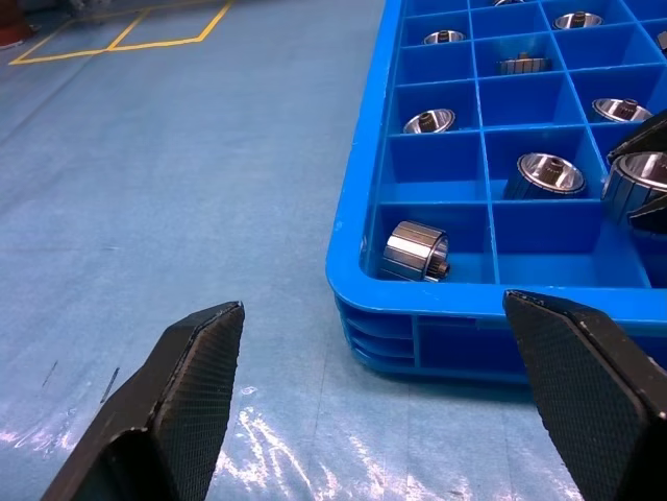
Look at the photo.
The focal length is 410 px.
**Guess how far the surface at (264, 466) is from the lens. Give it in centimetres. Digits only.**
16.9

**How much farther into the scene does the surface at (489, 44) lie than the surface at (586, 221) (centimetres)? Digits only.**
10.8

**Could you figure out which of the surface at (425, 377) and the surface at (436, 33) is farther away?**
surface at (436, 33)

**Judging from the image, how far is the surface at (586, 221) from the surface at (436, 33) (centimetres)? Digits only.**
22.3

